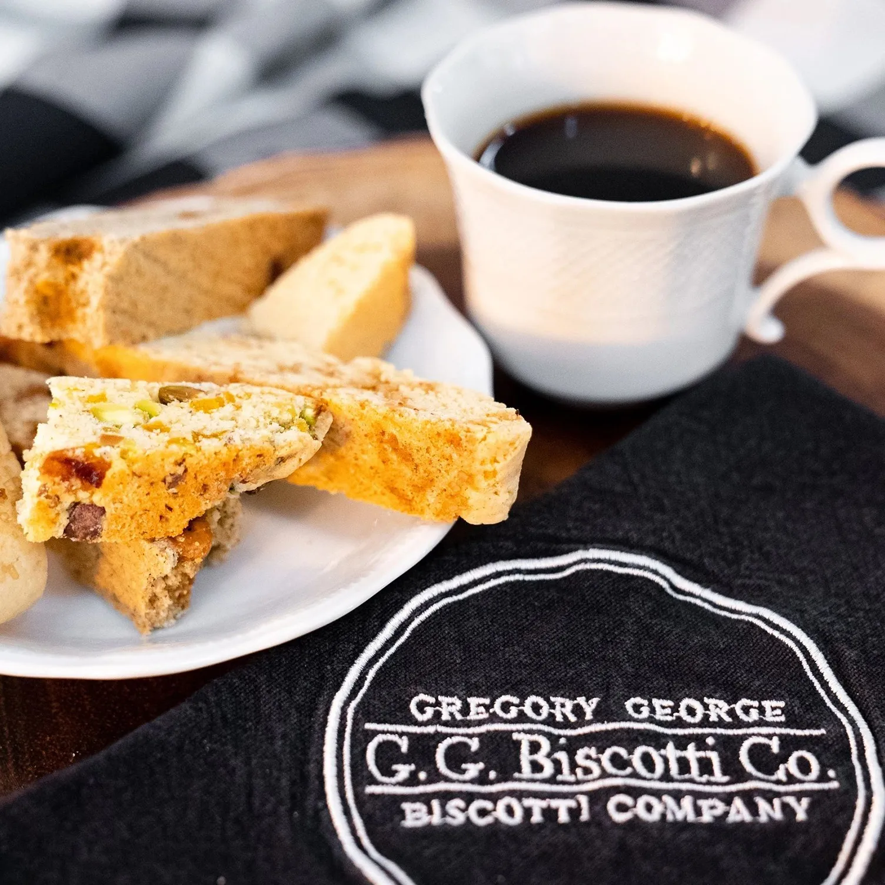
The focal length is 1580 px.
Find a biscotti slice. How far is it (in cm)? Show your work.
Position in the image: (370, 423)
Endpoints: (115, 349), (519, 479)
Size in the image = √((519 - 115)² + (479 - 349)²) = 424 px
Actual size ≈ 8.6 cm
Depth = focal length · actual size / size in the image = 1580 · 8.6 / 424 = 32.0 cm
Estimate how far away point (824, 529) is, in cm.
32.3
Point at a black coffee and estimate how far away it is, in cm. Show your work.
Position in the image: (617, 154)
Endpoints: (479, 149), (752, 159)
Size in the image = √((752 - 479)² + (159 - 149)²) = 273 px
Actual size ≈ 6.3 cm
Depth = focal length · actual size / size in the image = 1580 · 6.3 / 273 = 36.5 cm
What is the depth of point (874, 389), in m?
0.38
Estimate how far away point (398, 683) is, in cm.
29.4
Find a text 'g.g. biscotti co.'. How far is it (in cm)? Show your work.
Position in the image: (595, 760)
Endpoints: (365, 760), (835, 771)
Size in the image = √((835 - 365)² + (771 - 760)²) = 470 px
Actual size ≈ 8.4 cm
Depth = focal length · actual size / size in the image = 1580 · 8.4 / 470 = 28.2 cm
